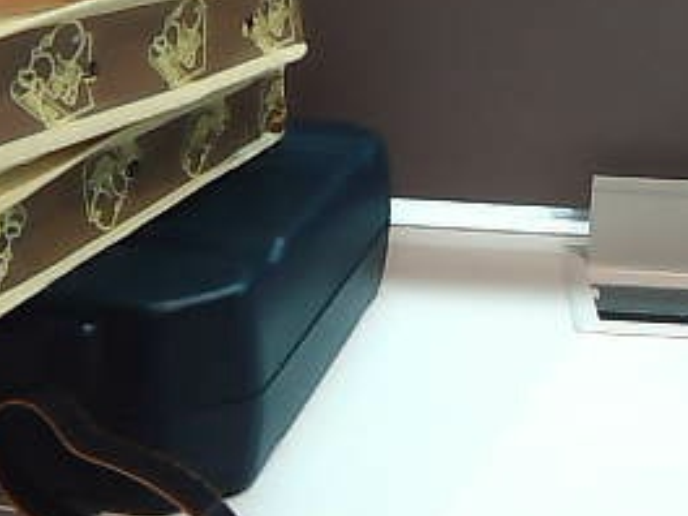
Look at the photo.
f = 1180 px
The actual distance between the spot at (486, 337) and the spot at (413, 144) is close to 0.176 m.
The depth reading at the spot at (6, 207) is 0.409 m.
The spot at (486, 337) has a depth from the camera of 0.605 m.
